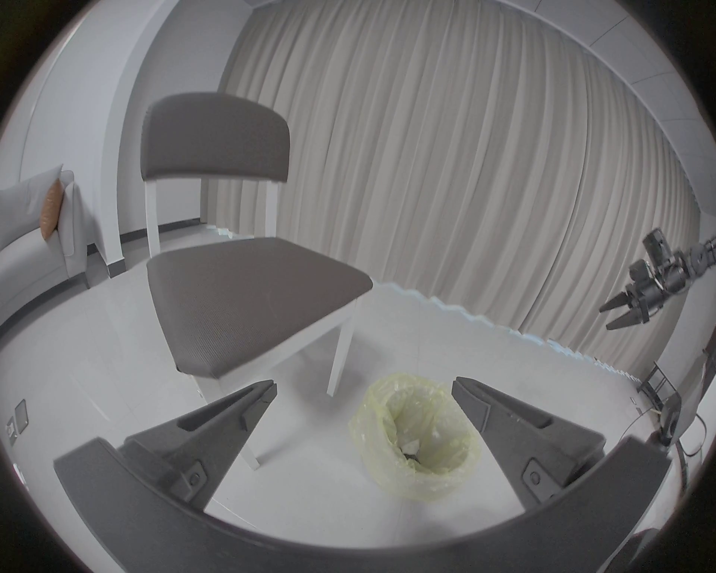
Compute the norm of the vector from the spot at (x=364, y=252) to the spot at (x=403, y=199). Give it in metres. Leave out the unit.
0.482
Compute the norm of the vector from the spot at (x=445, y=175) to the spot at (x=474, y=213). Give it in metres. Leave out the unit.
0.320
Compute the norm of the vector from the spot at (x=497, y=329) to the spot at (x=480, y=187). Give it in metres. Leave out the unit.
1.068
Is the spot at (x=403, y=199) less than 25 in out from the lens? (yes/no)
no
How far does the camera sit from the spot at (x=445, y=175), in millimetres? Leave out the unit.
1103
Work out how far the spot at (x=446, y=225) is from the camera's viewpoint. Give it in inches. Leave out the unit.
48.0
